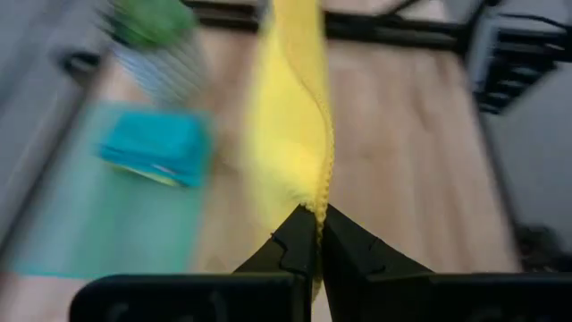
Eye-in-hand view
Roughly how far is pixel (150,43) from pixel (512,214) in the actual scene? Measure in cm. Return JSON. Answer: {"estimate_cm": 60.7}
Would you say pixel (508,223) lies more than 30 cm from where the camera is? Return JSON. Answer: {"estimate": true}
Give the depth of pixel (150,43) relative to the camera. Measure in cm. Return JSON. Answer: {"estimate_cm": 40.4}
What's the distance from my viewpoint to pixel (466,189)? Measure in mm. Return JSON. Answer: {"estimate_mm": 471}
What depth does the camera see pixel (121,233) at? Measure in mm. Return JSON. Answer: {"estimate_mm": 415}
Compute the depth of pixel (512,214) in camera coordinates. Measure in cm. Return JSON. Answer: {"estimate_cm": 45.6}
